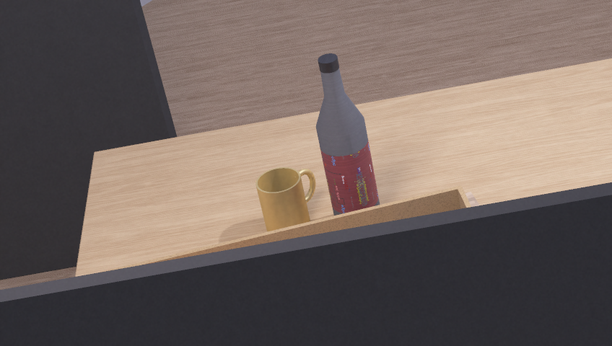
Is the point at x=535, y=233 at a shallower depth than the bottle at x=344, y=145?
Yes.
At what distance from the camera does the point at x=293, y=192 appear (cm)?
Around 213 centimetres.
Work out how far the mug at x=284, y=197 is from the camera's viewpoint. (Unit: cm)
Around 213 centimetres.
How far away does the point at x=552, y=242 sit from the point where this was shot (cm)?
Around 128 centimetres.
Which one is deeper in the image, the point at x=277, y=169 or the point at x=526, y=246?
The point at x=277, y=169.
Estimate the real-world distance between the mug at x=284, y=197 and the bottle at x=344, y=145. (Unit: cm)
Around 15 centimetres.
